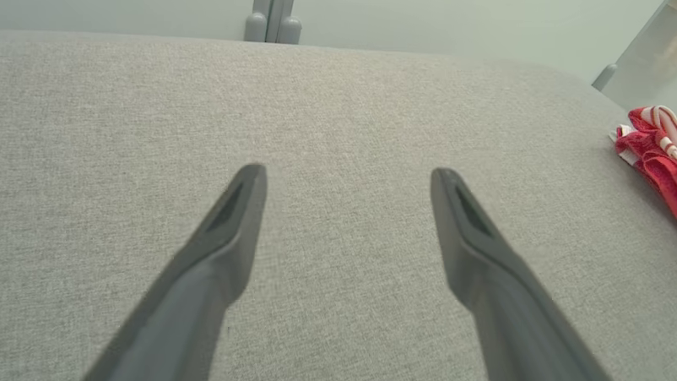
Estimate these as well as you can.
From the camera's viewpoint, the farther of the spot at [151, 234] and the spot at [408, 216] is the spot at [408, 216].
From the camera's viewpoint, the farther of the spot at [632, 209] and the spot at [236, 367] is the spot at [632, 209].
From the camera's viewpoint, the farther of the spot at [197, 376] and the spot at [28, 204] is the spot at [28, 204].
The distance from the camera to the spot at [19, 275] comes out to 202 mm.
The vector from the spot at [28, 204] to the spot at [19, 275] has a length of 45 mm.
